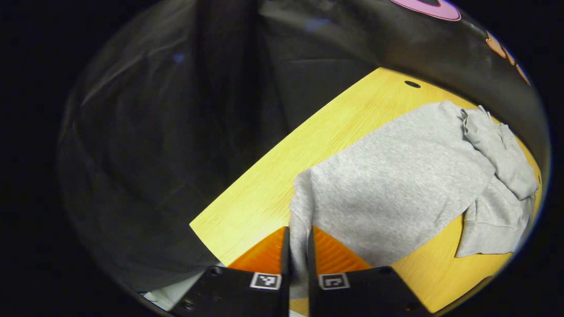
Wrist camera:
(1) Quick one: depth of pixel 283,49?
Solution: 19.3 inches
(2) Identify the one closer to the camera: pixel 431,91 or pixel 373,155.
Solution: Pixel 373,155
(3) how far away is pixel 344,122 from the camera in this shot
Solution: 9.5 inches
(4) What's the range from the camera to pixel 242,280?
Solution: 2.3 inches
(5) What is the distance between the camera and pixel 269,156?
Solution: 8.5 inches
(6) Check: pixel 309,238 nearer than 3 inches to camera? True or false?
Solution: False
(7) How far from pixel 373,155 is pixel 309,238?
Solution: 5.3 inches
